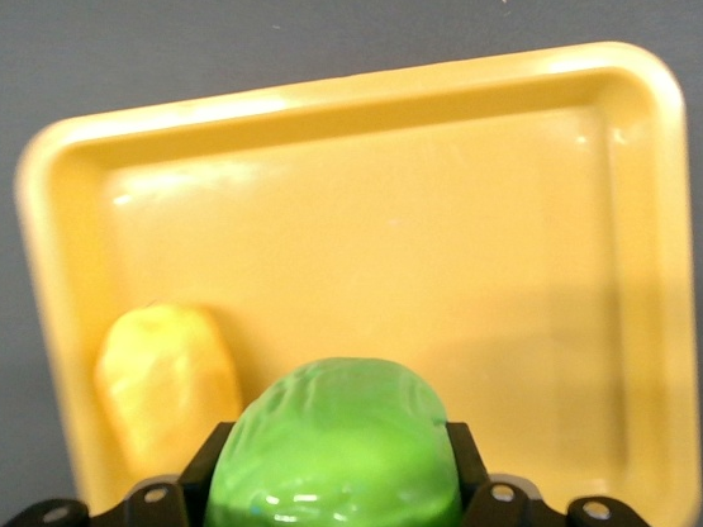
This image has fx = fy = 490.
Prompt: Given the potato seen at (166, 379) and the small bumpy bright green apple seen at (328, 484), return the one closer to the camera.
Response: The small bumpy bright green apple

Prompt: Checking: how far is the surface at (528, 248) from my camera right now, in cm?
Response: Approximately 27.4 centimetres

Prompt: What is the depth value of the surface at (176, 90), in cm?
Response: Approximately 28.3 centimetres

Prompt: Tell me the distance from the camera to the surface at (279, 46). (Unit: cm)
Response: Approximately 27.6 centimetres

